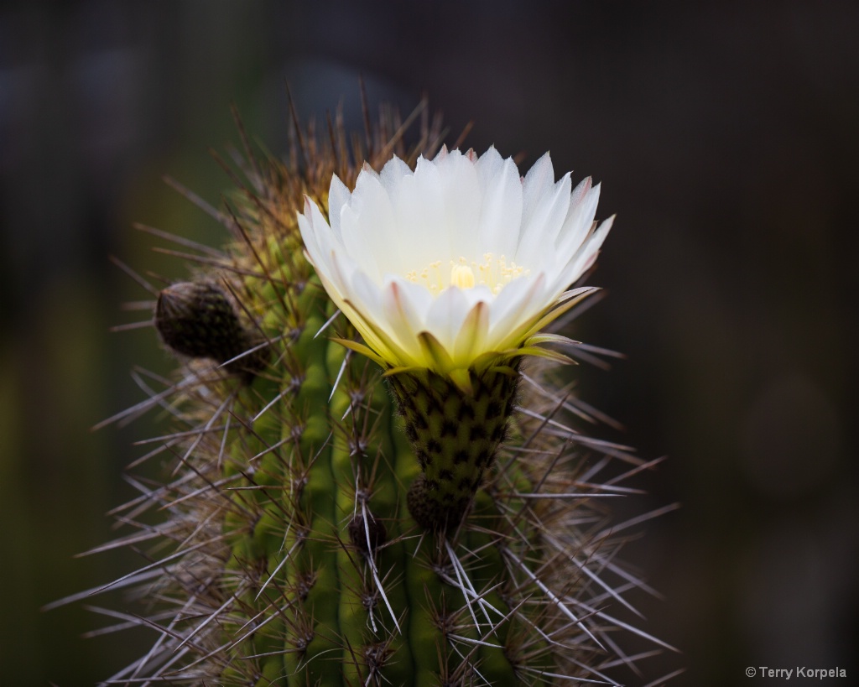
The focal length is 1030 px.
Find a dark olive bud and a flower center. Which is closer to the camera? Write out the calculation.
Dark olive bud: at (205, 325), depth: about 41.3 cm
Flower center: at (468, 274), depth: about 36.3 cm
Comparison: 36.3 < 41.3
Closer: flower center
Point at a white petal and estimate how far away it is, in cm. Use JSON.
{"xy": [501, 210], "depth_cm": 36.3}
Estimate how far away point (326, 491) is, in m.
0.404
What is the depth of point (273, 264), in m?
0.457
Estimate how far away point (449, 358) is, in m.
0.329
